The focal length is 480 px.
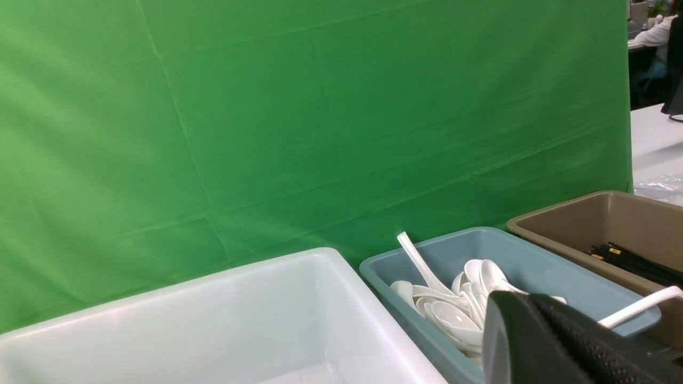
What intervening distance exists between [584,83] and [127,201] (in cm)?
70.0

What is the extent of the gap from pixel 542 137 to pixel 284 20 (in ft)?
1.50

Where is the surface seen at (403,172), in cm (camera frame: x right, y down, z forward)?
(8.6, -3.7, 69.0)

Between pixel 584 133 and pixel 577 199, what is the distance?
11.2 cm

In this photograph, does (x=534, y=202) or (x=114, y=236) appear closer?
(x=114, y=236)

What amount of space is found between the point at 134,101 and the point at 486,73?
47.5 cm

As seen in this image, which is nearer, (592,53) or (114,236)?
(114,236)

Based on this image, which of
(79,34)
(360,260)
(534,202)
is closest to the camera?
(79,34)

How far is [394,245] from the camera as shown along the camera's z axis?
71.8 cm

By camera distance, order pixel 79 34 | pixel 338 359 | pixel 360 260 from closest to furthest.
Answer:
pixel 79 34, pixel 338 359, pixel 360 260

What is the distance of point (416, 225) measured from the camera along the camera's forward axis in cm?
72.5

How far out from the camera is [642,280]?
563 mm

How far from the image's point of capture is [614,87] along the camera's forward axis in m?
0.81

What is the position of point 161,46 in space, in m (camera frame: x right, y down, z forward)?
(-0.196, -0.165, 0.524)

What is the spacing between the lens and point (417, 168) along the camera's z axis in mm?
699

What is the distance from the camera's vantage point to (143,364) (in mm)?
564

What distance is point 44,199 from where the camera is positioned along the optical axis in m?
0.53

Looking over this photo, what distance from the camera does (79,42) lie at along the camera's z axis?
49.7 centimetres

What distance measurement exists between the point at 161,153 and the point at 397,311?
33.3 centimetres

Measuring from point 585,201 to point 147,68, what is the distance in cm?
69.7

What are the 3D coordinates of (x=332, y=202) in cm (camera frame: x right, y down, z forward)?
(-1.5, 0.7, 65.9)

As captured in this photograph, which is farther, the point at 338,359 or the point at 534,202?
the point at 534,202

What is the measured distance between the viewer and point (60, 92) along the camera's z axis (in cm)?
50.4
